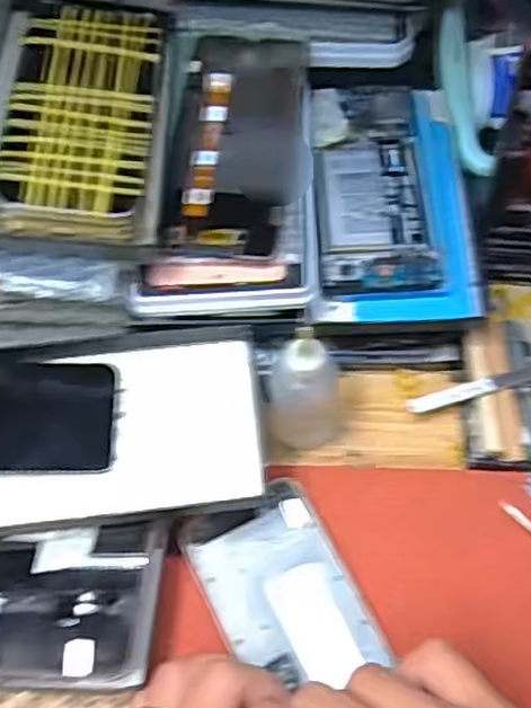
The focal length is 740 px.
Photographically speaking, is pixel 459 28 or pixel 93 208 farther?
pixel 459 28

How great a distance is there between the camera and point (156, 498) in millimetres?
378

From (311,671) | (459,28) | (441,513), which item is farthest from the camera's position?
(459,28)

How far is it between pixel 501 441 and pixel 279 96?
23.9 cm

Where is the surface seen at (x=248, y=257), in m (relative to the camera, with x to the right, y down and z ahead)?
(-0.009, -0.051, 0.403)

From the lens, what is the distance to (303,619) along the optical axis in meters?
0.369

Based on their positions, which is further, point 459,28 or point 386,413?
point 459,28

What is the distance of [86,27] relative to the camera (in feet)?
1.437

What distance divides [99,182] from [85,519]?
0.171 meters

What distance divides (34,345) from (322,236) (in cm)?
17.9

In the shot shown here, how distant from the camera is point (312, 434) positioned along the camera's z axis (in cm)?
42.6

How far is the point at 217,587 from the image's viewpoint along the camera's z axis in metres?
0.378

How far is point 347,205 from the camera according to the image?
449 mm

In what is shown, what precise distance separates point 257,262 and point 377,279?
7.5 centimetres

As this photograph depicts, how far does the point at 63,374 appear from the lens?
421 mm

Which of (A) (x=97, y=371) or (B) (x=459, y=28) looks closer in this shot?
(A) (x=97, y=371)

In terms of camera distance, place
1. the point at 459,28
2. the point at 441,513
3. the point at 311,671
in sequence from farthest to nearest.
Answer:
1. the point at 459,28
2. the point at 441,513
3. the point at 311,671

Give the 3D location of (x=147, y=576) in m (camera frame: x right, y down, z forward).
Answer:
(-0.059, 0.111, 0.364)

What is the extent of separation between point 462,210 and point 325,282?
10.4 centimetres

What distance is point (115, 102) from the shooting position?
1.364 feet

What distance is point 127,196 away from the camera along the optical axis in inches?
15.35

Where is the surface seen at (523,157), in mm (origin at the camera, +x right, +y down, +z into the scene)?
(144, -110, 416)

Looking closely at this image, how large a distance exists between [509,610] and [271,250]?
0.748 ft
